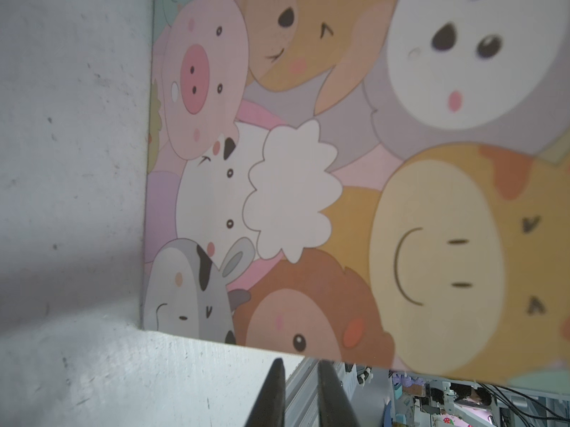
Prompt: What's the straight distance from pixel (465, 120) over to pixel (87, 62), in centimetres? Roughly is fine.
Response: 15

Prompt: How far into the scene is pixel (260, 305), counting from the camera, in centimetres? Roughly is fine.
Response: 9

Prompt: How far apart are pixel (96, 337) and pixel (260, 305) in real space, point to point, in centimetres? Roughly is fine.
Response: 7

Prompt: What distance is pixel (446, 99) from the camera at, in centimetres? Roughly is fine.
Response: 7

